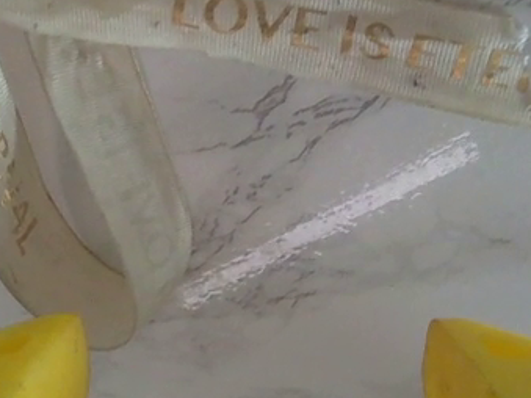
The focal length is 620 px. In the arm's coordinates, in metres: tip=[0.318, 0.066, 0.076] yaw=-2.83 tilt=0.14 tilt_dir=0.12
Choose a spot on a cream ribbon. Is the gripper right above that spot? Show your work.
Cream ribbon: at (249, 18)
Spot straight below the gripper: (294, 150)
Error right in the picture ≈ -0.011 m
Error up in the picture ≈ 0.033 m
Picture right, in the arm's axes = (cos(yaw), sin(yaw)) = (cos(-2.83), sin(-2.83)) = (-0.952, -0.307)
Picture up, in the arm's axes = (-sin(yaw), cos(yaw)) = (0.307, -0.952)
Move = error right × picture right + error up × picture up = -0.011 × (-0.952, -0.307) + 0.033 × (0.307, -0.952) = (0.021, -0.028) m
New position = tip + move = (0.318, 0.066) + (0.021, -0.028) = (0.339, 0.038) m
Length of the move = √(0.021² + (-0.028)²) = 0.035 m
Lined up (within 0.02 m)? 0.035 ≥ 0.02, so no
